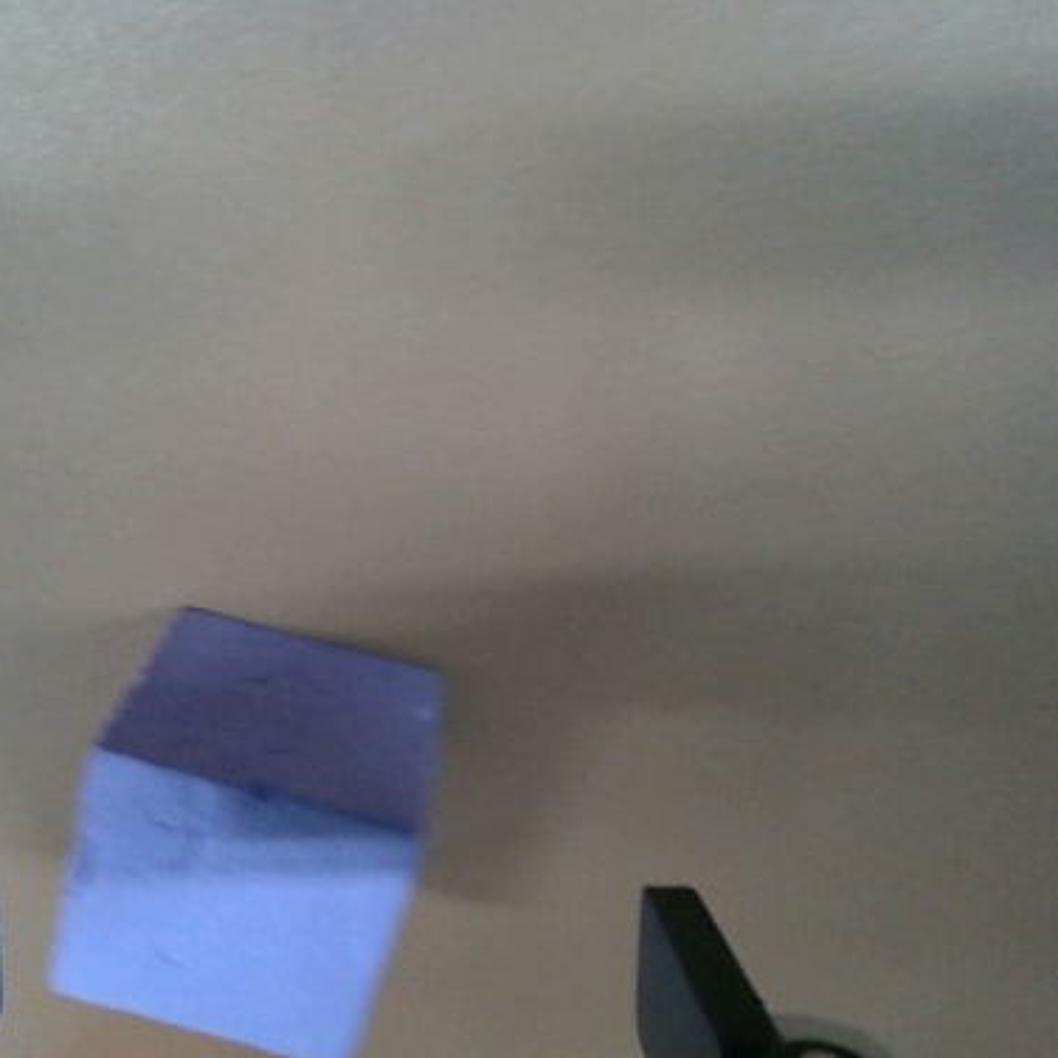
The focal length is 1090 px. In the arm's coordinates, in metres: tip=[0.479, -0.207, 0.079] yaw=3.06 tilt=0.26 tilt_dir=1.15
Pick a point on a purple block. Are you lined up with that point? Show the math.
Purple block: at (240, 702)
Where the gripper would land: (344, 829)
Gap right in the image ~ -0.023 m
Gap up in the image ~ 0.011 m
Image right, in the arm's axes = (cos(yaw), sin(yaw)) = (cos(3.06), sin(3.06)) = (-0.997, 0.082)
Image up, in the arm's axes = (-sin(yaw), cos(yaw)) = (-0.082, -0.997)
Move = gap right * image right + gap up * image up = -0.023 * (-0.997, 0.082) + 0.011 * (-0.082, -0.997) = (0.022, -0.013) m
New position = tip + move = (0.479, -0.207) + (0.022, -0.013) = (0.501, -0.220) m
Length of the move = sqrt(0.022**2 + (-0.013)**2) = 0.026 m
Lined up (within 0.02 m)? 0.026 >= 0.02, so no
